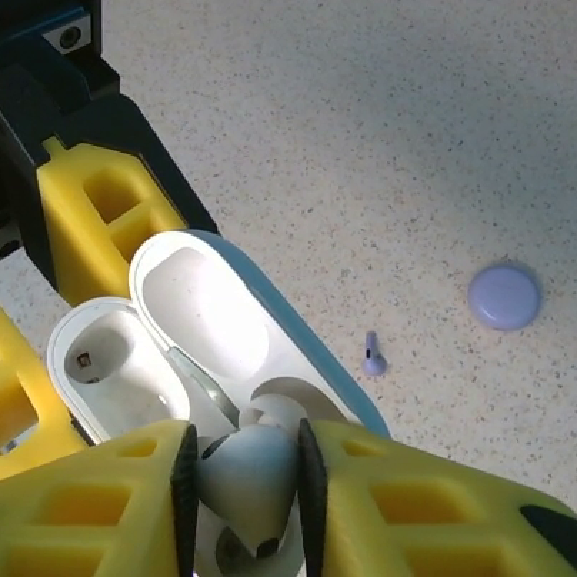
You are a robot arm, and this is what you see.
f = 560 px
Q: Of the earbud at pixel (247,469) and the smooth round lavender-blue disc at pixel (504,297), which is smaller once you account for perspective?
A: the earbud
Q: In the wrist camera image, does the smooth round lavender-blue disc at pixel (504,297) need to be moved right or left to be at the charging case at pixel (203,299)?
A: left
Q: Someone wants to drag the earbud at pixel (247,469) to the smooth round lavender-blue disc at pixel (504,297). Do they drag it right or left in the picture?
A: right
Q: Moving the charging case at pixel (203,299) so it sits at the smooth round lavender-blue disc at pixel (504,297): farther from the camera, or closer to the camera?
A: farther
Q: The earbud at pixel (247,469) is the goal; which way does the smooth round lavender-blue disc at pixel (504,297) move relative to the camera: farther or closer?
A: closer
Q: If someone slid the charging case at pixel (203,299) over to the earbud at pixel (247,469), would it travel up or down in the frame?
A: down
